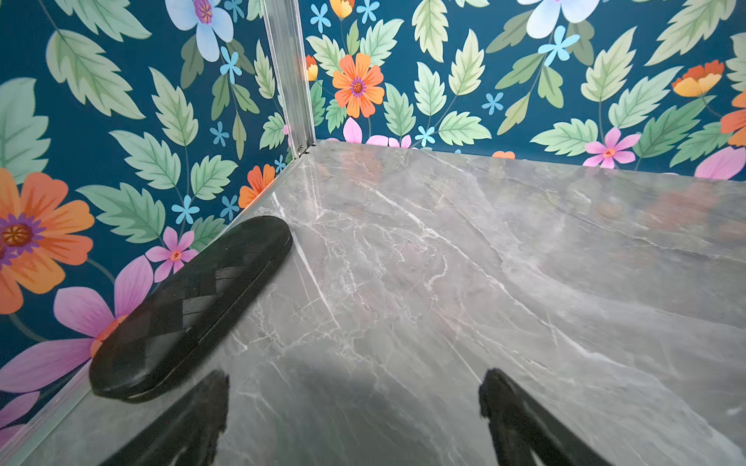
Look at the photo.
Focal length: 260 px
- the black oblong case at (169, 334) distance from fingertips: 143 mm
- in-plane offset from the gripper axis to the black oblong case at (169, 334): 123 mm to the left; 42 mm down
